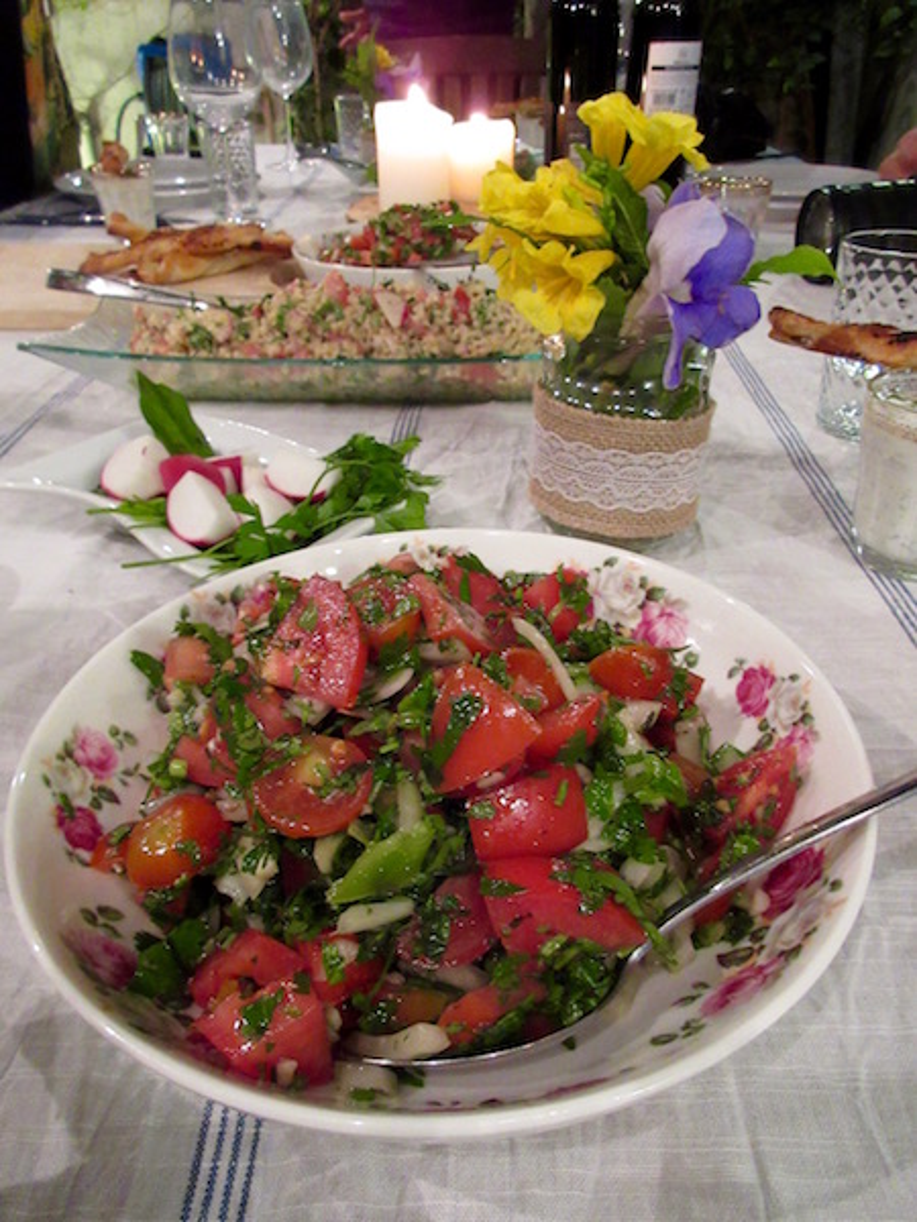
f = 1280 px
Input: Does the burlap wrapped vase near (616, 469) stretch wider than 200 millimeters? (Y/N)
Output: N.
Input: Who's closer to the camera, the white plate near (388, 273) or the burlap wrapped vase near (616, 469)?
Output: burlap wrapped vase
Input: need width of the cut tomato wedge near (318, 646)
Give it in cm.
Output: 3.5
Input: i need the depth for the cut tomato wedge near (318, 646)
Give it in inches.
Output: 17.6
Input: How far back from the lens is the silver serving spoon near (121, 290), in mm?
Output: 829
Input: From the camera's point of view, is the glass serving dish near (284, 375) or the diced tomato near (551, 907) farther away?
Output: glass serving dish
